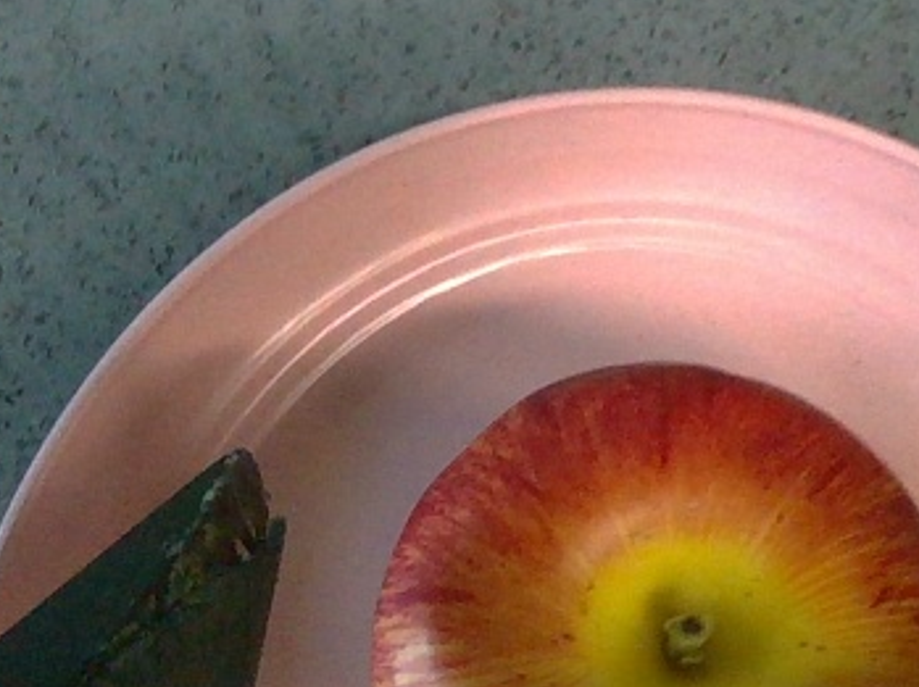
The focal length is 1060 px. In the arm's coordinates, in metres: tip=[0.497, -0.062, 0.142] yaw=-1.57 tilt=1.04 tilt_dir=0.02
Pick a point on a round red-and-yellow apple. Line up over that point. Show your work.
Round red-and-yellow apple: pixel (672, 622)
Spot straight below the gripper: (671, 512)
Error right in the picture ~ 0.000 m
Error up in the picture ~ -0.012 m
Picture right, in the arm's axes = (cos(yaw), sin(yaw)) = (cos(-1.57), sin(-1.57)) = (0.001, -1.000)
Picture up, in the arm's axes = (-sin(yaw), cos(yaw)) = (1.000, 0.001)
Move = error right * picture right + error up * picture up = 0.000 * (0.001, -1.000) + (-0.012) * (1.000, 0.001) = (-0.012, 0.000) m
Goal = tip + move = (0.497, -0.062) + (-0.012, 0.000) = (0.485, -0.062) m
Length of the move = sqrt((-0.012)**2 + 0.000**2) = 0.012 m
Lined up before moving (within 0.02 m)? 0.012 < 0.02, so yes
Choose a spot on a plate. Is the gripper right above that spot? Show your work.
Plate: pixel (506, 248)
Spot straight below the gripper: (671, 512)
Error right in the picture ~ -0.025 m
Error up in the picture ~ 0.059 m
Picture right, in the arm's axes = (cos(yaw), sin(yaw)) = (cos(-1.57), sin(-1.57)) = (0.001, -1.000)
Picture up, in the arm's axes = (-sin(yaw), cos(yaw)) = (1.000, 0.001)
Move = error right * picture right + error up * picture up = -0.025 * (0.001, -1.000) + 0.059 * (1.000, 0.001) = (0.059, 0.025) m
Goal = tip + move = (0.497, -0.062) + (0.059, 0.025) = (0.556, -0.037) m
Length of the move = sqrt(0.059**2 + 0.025**2) = 0.064 m
Lined up (within 0.02 m)? 0.064 >= 0.02, so no
